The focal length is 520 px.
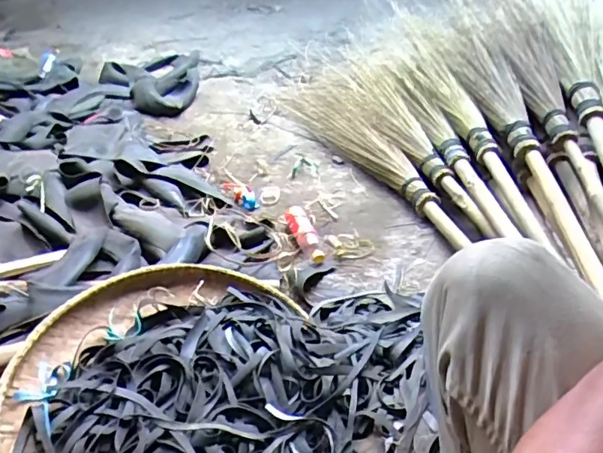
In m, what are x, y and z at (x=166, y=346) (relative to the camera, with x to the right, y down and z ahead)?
(-0.229, 0.205, 0.887)

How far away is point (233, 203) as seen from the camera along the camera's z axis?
1.323 meters

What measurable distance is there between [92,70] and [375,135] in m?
1.036

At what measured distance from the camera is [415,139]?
4.669 ft

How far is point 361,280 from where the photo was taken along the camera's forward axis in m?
1.173

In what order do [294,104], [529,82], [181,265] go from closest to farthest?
[181,265], [529,82], [294,104]

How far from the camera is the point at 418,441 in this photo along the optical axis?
0.777m

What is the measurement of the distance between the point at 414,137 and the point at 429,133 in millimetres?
44

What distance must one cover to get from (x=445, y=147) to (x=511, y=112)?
0.669ft

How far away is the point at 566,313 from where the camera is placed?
1.314 ft

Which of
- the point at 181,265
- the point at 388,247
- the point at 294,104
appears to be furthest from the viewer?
the point at 294,104

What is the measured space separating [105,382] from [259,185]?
75.4 centimetres

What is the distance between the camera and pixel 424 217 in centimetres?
136.5

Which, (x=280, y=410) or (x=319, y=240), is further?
(x=319, y=240)

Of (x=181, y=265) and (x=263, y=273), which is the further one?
(x=263, y=273)

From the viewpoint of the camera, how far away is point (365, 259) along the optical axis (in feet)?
4.054

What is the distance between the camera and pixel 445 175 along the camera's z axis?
133.9 cm

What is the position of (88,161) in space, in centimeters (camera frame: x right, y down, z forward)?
(-54.2, -16.5, 132.8)

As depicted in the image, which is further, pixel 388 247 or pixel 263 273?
pixel 388 247

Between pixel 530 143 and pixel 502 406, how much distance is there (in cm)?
104.7

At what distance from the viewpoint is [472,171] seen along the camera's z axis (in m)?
1.271

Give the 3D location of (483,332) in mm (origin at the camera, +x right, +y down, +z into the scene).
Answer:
(138, 81, 396)

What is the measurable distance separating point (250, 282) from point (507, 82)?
3.173 ft
